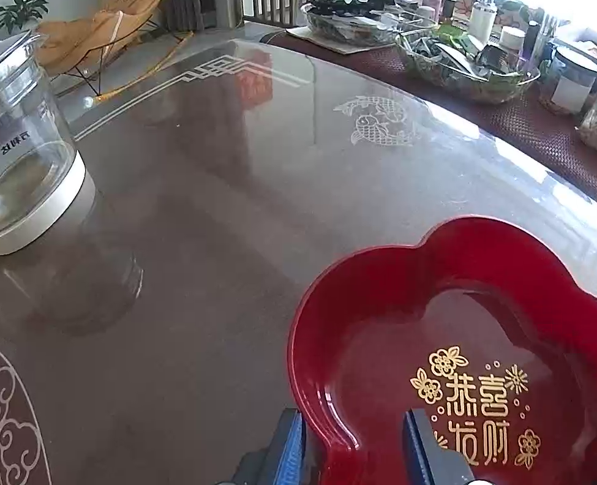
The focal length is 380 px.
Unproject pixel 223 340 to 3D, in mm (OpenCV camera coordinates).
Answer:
(-48, 60, 229)

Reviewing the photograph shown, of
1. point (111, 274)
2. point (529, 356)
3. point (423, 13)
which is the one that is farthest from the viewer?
point (423, 13)

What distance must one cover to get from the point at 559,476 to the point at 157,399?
9.07 inches

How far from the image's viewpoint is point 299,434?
0.335 feet

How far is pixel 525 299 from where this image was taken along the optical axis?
0.175 metres

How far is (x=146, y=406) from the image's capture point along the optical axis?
0.203 metres

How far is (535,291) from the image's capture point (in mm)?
171

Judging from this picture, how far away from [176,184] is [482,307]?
272 millimetres

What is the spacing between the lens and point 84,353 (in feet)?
0.753

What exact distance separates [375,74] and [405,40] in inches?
3.28

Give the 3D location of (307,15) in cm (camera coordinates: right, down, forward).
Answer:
(-0.1, -48.9, 70.1)

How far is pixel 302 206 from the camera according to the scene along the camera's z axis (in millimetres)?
300

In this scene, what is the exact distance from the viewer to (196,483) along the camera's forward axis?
0.172m

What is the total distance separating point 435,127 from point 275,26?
6.504 ft

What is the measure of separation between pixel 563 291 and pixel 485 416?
0.079 metres

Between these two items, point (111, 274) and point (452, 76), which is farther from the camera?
point (452, 76)

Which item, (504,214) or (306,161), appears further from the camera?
(306,161)

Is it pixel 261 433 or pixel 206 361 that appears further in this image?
pixel 206 361

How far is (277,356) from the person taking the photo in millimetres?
219

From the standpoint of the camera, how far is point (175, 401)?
205 millimetres

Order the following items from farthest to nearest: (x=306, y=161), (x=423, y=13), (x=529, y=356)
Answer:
(x=423, y=13), (x=306, y=161), (x=529, y=356)

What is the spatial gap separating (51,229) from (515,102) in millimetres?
689

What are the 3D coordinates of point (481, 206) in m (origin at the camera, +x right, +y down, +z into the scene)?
(0.152, -0.036, 0.292)
